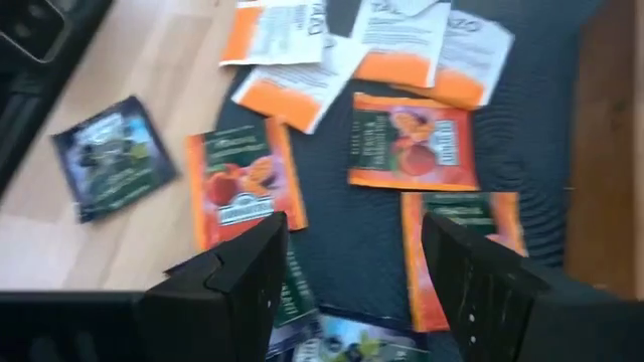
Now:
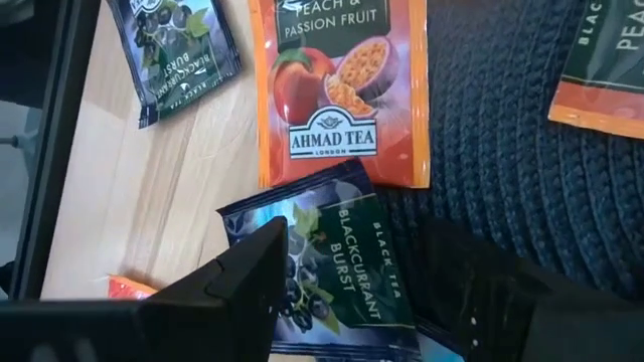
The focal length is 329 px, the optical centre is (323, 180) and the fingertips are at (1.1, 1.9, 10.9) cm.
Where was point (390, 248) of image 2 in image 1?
[300, 265]
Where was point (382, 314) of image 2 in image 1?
[299, 308]
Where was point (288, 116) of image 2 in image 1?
[216, 201]
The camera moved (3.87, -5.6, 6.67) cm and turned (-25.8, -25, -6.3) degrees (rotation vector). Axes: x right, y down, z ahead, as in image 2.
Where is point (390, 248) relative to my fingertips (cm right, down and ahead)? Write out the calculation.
Match in image 1: (300, 265)
Lens distortion: small
Corrected for the turn = (300, 265) rotated by (25.8, 25, 6.3) degrees = (450, 118)
Disparity in y = 118 − 248 = -130 px
Pixels from centre = 118 − 180 = -62 px
Depth = (focal length × move down − pixels from centre × move ahead) ÷ disparity = (329 × (-5.6) − (-62) × 6.67) ÷ (-130) = (-1842.4 − (-413.54)) ÷ (-130) = -1428.86 ÷ (-130) = 11.0 cm
Right of the camera = (x − centre x) × depth ÷ focal length = (390 − 323) × 11.0 ÷ 329 = 2.2 cm
Down from the camera = (y − centre y) × depth ÷ focal length = (248 − 180) × 11.0 ÷ 329 = 2.3 cm
Offset = (right, down, depth) − fingertips = (2.2, 2.3, 11.0) − (1.1, 1.9, 10.9) = (1.1, 0.4, 0.1) cm
If I closed now, would that point be between the fingertips? yes
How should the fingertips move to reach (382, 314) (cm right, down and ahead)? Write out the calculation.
Match in image 1: (299, 308)
Lens distortion: small
Corrected for the turn = (299, 308) rotated by (25.8, 25, 6.3) degrees = (441, 159)
Disparity in y = 159 − 314 = -155 px
Pixels from centre = 159 − 180 = -21 px
Depth = (focal length × move down − pixels from centre × move ahead) ÷ disparity = (329 × (-5.6) − (-21) × 6.67) ÷ (-155) = (-1842.4 − (-140.07)) ÷ (-155) = -1702.33 ÷ (-155) = 11.0 cm
Right of the camera = (x − centre x) × depth ÷ focal length = (382 − 323) × 11.0 ÷ 329 = 2.0 cm
Down from the camera = (y − centre y) × depth ÷ focal length = (314 − 180) × 11.0 ÷ 329 = 4.5 cm
Offset = (right, down, depth) − fingertips = (2.0, 4.5, 11.0) − (1.1, 1.9, 10.9) = (0.9, 2.6, 0.1) cm
If I closed now, would that point be between the fingertips? no
